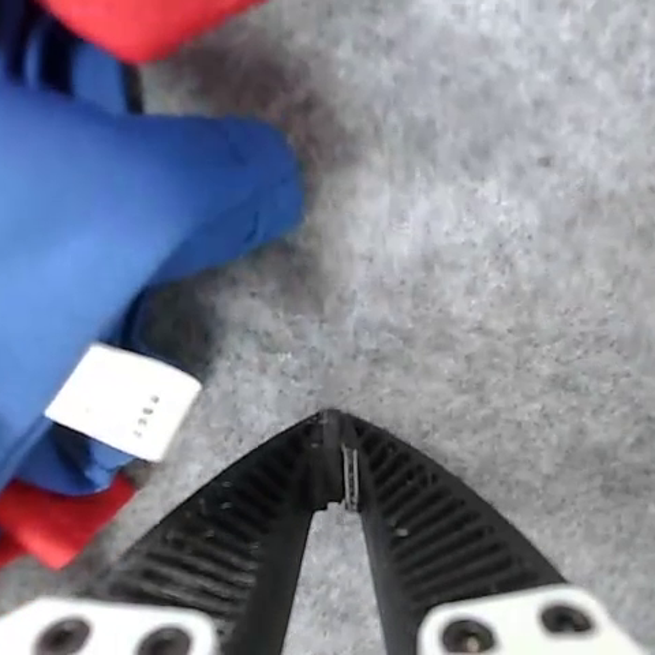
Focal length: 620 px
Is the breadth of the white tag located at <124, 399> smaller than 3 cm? Yes
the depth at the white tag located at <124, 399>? That's 0.080 m.
